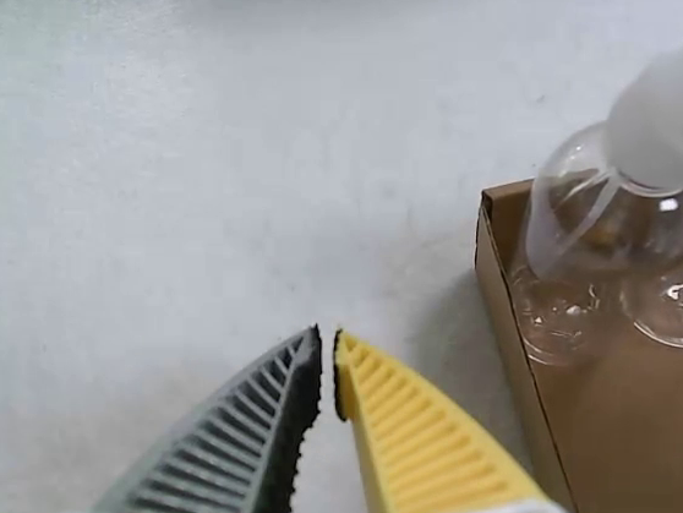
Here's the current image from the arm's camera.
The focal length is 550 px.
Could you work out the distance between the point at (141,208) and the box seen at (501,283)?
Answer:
around 0.189 m
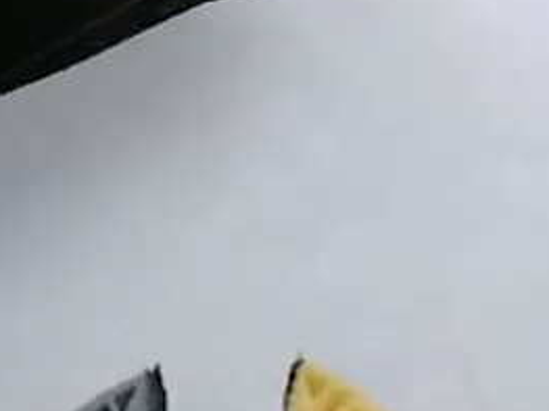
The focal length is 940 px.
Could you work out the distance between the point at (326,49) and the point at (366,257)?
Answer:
around 0.121 m
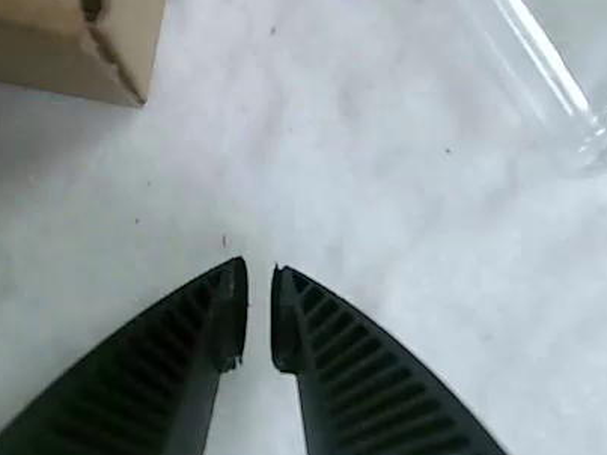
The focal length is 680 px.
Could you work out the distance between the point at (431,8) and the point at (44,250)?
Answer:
around 0.121 m
